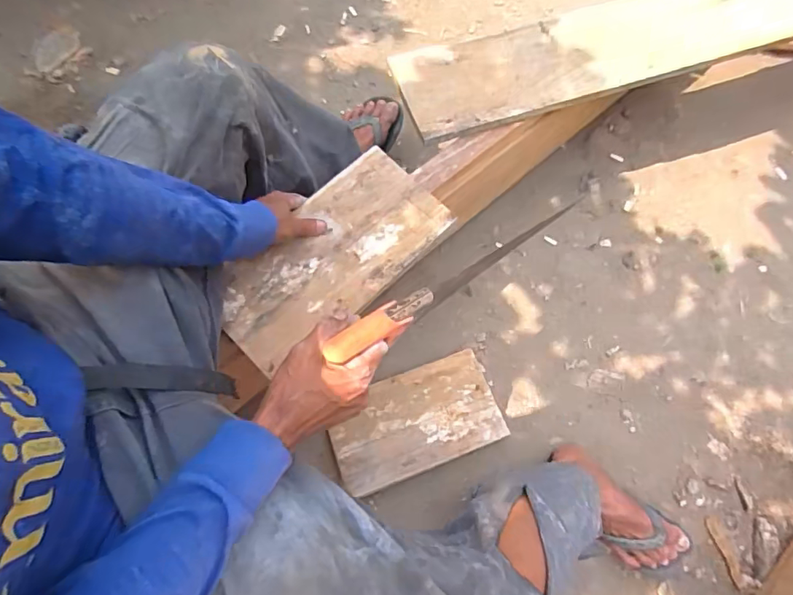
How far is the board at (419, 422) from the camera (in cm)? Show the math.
Opposite edges: (333, 454), (491, 390)
Real span ≈ 30.6 cm
Span in pixels = √((491 − 333)² + (454 − 390)²) = 170 px
Focal length ≈ 510 px
Depth = focal length × real span ÷ span in pixels = 510 × 30.6 ÷ 170 = 91.8 cm
